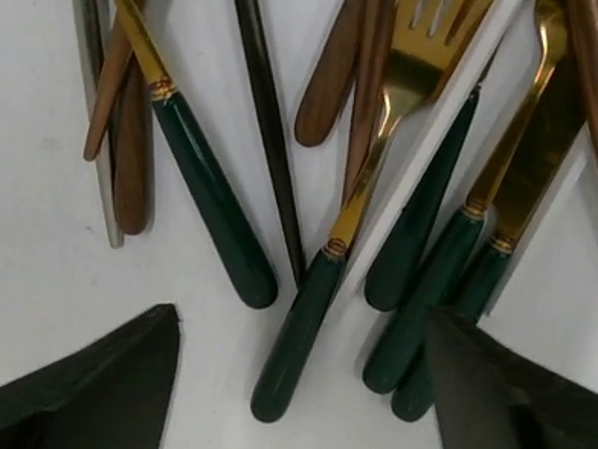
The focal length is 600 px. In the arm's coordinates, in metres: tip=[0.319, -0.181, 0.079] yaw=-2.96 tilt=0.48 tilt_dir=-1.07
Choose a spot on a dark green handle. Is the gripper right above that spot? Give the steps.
Dark green handle: pixel (351, 213)
Going straight down, the gripper lands at: (332, 230)
Offset right in the image: about 0.006 m
Offset up in the image: about 0.007 m
Image right, in the arm's axes = (cos(yaw), sin(yaw)) = (cos(-2.96), sin(-2.96)) = (-0.984, -0.181)
Image up, in the arm's axes = (-sin(yaw), cos(yaw)) = (0.181, -0.984)
Move = offset right * image right + offset up * image up = 0.006 * (-0.984, -0.181) + 0.007 * (0.181, -0.984) = (-0.005, -0.008) m
New position = tip + move = (0.319, -0.181) + (-0.005, -0.008) = (0.314, -0.189) m
Distance to move = sqrt((-0.005)^2 + (-0.008)^2) = 0.009 m
Lined up (within 0.02 m)? 0.009 < 0.02, so yes
